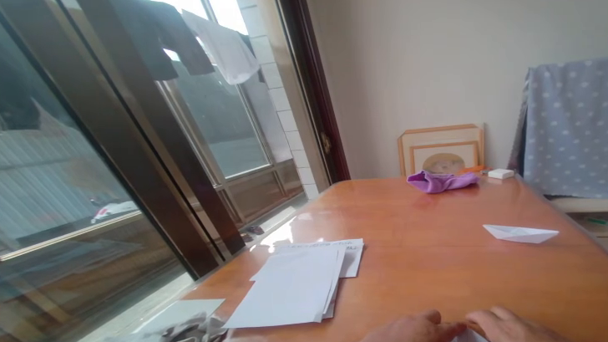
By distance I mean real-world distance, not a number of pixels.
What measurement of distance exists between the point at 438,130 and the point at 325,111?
2.132ft

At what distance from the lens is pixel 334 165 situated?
5.002 ft

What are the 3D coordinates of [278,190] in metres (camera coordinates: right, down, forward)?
(-0.319, 0.358, 3.881)

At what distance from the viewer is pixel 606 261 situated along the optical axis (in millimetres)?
307

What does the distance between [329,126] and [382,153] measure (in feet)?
1.256

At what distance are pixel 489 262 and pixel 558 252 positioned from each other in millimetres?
136

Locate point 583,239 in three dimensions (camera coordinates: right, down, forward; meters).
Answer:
(0.552, 0.171, 0.387)

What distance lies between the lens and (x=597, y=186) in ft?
3.198

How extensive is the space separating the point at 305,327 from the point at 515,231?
46.5 centimetres

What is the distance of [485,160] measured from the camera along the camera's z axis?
1356 mm

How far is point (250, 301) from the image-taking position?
1.493 feet

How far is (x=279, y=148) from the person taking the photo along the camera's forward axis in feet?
12.264

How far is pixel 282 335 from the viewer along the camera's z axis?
36.2cm

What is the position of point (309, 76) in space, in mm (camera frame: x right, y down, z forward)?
(45, -572, 1414)

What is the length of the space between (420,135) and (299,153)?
2.365ft

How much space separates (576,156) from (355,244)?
1.248 metres

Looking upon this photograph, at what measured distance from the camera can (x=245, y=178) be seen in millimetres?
3290

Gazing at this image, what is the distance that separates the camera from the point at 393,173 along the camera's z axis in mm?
1596
